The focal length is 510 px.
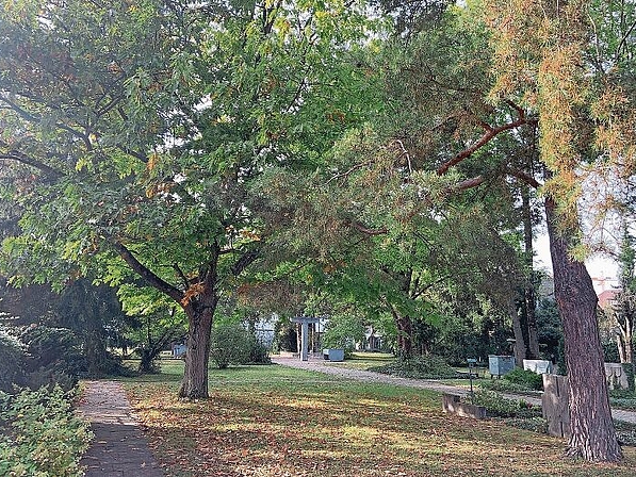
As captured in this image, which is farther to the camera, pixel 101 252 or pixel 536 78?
pixel 101 252

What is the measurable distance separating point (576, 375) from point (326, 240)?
3.94 metres

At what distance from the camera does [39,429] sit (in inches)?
186

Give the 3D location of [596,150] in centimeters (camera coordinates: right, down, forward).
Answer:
(252, -80, 460)

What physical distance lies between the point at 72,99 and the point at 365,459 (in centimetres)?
692

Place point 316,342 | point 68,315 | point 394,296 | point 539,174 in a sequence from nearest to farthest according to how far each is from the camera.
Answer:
point 539,174, point 394,296, point 68,315, point 316,342

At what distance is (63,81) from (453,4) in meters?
6.01

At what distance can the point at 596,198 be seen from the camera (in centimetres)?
434

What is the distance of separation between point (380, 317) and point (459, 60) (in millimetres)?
18179

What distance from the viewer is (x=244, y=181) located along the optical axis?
27.7 ft

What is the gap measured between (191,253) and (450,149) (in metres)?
5.04

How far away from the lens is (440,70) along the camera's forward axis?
20.9 ft

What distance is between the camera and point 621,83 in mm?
4720

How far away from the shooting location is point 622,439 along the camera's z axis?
330 inches

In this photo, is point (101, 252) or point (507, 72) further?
point (101, 252)

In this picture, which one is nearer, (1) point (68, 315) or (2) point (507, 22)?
(2) point (507, 22)

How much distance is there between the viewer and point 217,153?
8072 mm

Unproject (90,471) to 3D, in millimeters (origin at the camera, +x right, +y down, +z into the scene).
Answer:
(-2541, 2595, 5659)

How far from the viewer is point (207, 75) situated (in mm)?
9065

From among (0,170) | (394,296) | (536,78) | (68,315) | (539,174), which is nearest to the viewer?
(536,78)

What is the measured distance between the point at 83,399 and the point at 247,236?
563 cm

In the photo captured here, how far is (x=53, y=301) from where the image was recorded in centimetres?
1681

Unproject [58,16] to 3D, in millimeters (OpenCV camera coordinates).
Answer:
(-4076, -3483, 7962)
